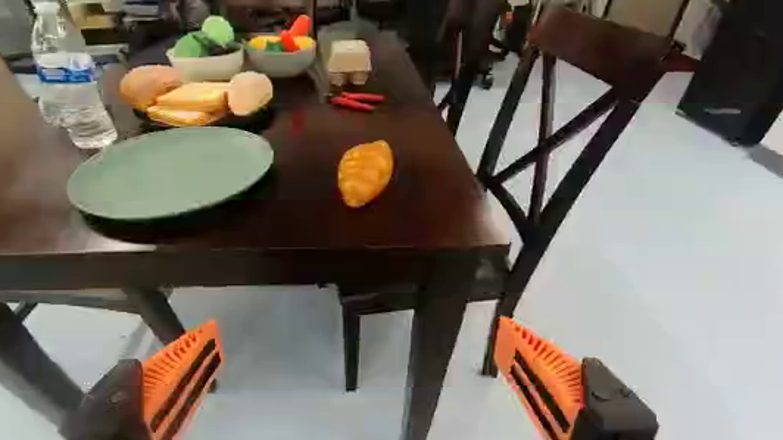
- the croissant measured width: 7.0 centimetres
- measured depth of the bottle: 46.3 centimetres
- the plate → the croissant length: 25.2 centimetres
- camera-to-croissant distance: 41.1 centimetres
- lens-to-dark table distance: 39.8 centimetres
